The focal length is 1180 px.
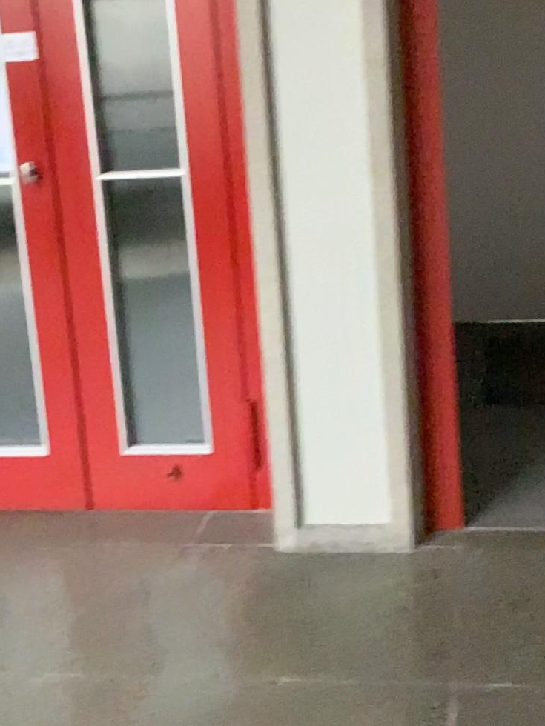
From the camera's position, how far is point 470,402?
453 cm

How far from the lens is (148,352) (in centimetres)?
374

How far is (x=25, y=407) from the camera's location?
377cm

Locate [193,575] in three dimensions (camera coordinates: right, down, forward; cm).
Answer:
(-22, 58, 336)

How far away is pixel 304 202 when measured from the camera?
10.4 ft

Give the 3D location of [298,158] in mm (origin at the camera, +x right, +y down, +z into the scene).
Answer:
(69, -549, 3130)

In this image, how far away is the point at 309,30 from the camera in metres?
3.03

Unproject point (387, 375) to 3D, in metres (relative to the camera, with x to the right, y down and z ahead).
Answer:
(0.32, 0.03, 3.33)

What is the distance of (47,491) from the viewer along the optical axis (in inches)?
150

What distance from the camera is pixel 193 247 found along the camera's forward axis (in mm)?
3464

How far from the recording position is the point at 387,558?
337 cm

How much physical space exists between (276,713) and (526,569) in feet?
2.97

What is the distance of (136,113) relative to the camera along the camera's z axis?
3451 mm
